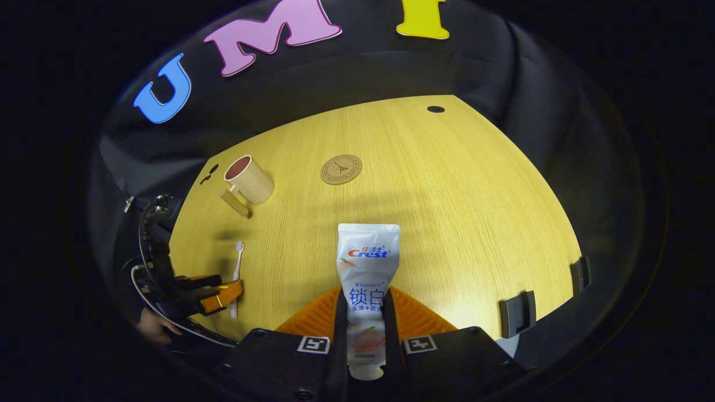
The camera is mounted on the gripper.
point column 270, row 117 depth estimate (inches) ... 22.5
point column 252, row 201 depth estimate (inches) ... 15.2
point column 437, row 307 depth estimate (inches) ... 7.7
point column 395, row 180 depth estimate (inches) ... 13.7
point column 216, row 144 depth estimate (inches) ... 24.0
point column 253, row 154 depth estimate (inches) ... 22.1
